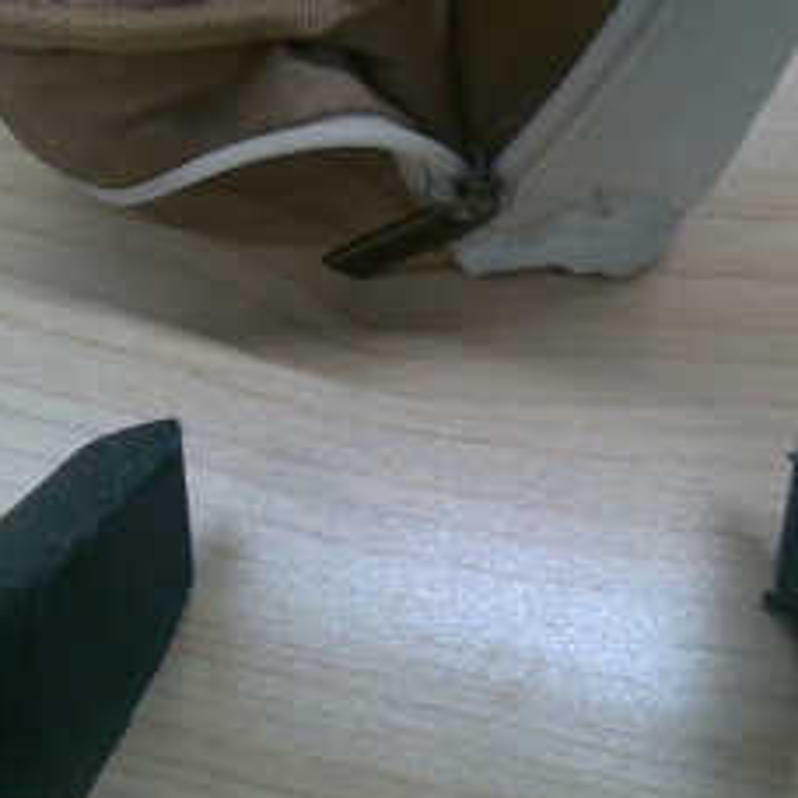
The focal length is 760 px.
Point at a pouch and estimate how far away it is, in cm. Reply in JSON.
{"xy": [558, 113], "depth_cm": 9.2}
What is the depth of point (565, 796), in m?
0.091
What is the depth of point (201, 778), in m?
0.092
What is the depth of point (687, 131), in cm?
9.8
